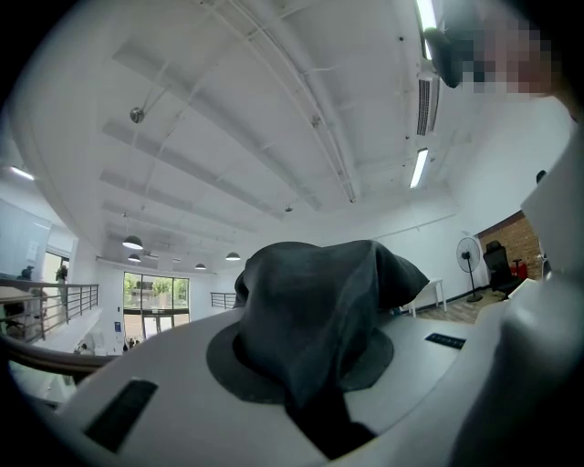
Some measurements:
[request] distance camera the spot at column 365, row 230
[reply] It's about 3786 mm away.
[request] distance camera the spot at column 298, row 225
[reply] It's about 4950 mm away.
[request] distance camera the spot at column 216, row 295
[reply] It's about 6361 mm away.
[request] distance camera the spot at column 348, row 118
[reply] It's about 1725 mm away.
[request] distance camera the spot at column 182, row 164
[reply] It's about 2267 mm away.
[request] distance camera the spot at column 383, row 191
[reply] It's about 3623 mm away.
